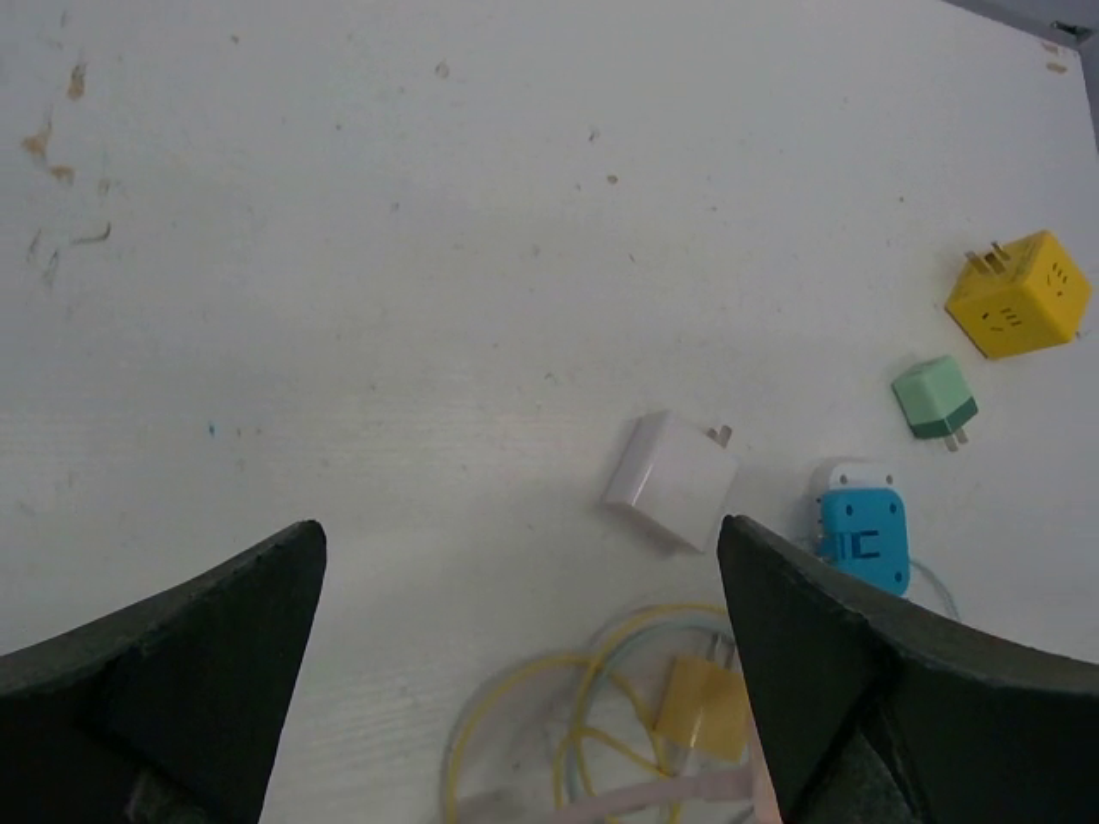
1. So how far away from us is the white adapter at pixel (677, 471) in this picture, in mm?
around 340 mm
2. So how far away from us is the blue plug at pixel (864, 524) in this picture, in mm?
around 381 mm
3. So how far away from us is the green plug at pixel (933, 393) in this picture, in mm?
around 435 mm
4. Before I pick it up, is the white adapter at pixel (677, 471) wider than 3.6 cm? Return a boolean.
true
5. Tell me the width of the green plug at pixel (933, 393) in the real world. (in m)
around 0.046 m
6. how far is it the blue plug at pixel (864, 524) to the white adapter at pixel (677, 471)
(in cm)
around 12.7 cm
